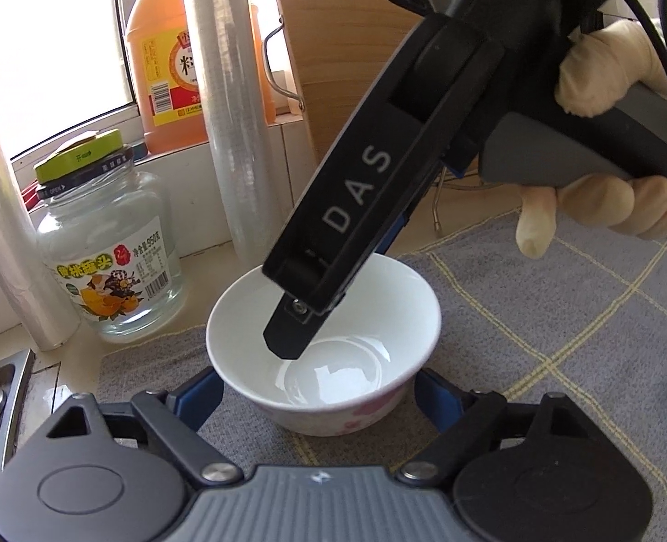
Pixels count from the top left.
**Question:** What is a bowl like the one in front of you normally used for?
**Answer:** Holding food or soup

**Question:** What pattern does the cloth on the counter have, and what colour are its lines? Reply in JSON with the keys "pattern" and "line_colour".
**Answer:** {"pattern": "checked", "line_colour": "yellow"}

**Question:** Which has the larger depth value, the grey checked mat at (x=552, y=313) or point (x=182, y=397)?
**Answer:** grey checked mat at (x=552, y=313)

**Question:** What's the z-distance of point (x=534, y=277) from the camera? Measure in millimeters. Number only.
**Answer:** 238

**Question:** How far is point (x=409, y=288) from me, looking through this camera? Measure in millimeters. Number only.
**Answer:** 165

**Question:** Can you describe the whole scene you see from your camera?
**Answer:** A white bowl sits on a cloth on a countertop beside a window, with a black gripper around it and another black device marked 'DAS' reaching into it from above, held by a gloved hand. Behind it are a clear jar with a green lid, a large bottle of orange-coloured liquid, rolls of clear plastic and a wooden board.

